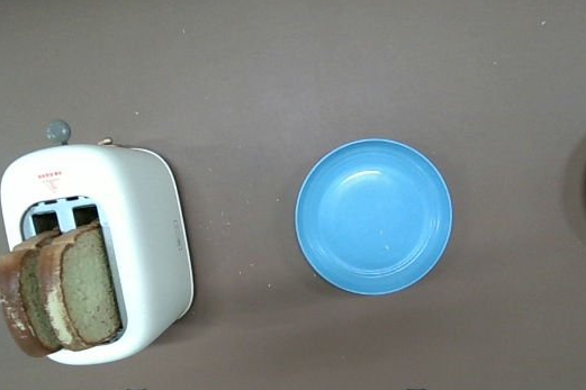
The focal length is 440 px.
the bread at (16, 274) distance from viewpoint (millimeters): 365
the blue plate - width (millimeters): 198
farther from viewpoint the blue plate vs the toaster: blue plate
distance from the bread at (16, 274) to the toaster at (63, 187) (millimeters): 98
